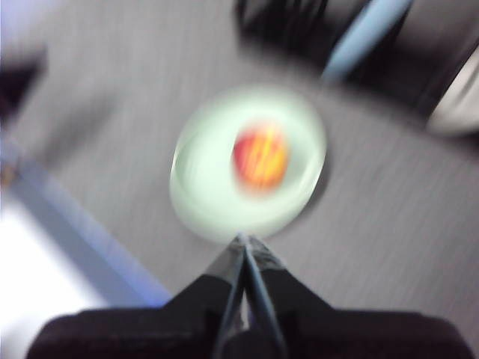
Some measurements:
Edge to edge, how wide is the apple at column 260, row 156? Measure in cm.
6.5 centimeters
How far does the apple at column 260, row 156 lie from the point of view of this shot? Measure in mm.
385 millimeters
